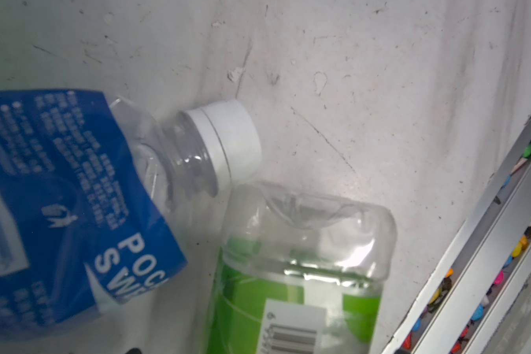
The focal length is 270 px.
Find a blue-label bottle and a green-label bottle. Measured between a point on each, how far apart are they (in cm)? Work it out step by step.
Blue-label bottle: at (21, 211), depth ~ 6.7 cm
Green-label bottle: at (292, 308), depth ~ 7.2 cm
Offset in the image plane ~ 7.3 cm
Depth offset = 7.2 - 6.7 = 0.5 cm
Total distance = sqrt(offset in the image plane**2 + depth offset**2) = sqrt(7.3**2 + 0.5**2) = 7.3 cm
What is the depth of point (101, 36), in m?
0.113
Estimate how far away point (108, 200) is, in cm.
7.7
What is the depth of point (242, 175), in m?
0.103
